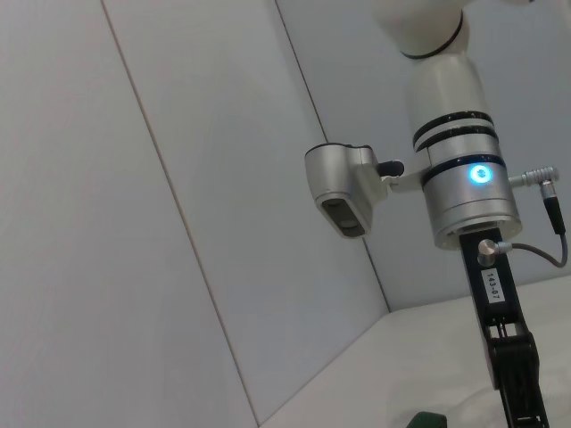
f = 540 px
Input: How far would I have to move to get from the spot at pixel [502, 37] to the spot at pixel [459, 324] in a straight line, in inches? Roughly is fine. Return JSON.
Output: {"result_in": 15}
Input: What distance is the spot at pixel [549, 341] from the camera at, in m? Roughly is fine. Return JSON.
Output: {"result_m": 0.60}
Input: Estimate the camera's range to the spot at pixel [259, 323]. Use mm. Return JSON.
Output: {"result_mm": 642}
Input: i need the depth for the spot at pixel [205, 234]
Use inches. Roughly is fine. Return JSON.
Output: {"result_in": 24}
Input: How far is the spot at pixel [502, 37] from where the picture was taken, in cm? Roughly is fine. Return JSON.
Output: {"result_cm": 72}
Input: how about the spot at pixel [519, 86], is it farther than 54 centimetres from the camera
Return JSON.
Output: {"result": true}
